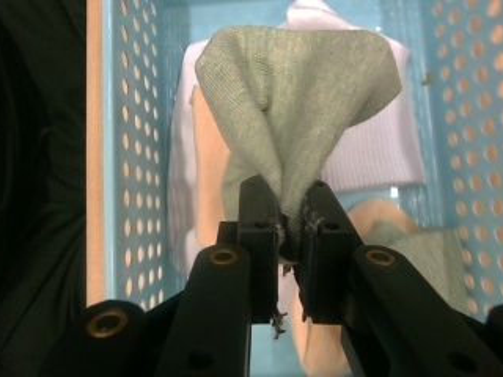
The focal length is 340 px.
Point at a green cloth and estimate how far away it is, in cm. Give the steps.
Pixel: (296, 84)
Edge pixels: (293, 230), (300, 30)
Span in the image = sqrt((300 - 293)**2 + (230 - 30)**2) = 200 px
Physical span ~ 6.0 cm
Distance from the camera = focal length * physical span / span in the image = 340 * 6.0 / 200 = 10.2 cm
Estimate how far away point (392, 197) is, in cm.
23.8
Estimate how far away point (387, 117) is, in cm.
23.9
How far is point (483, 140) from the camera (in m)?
0.191
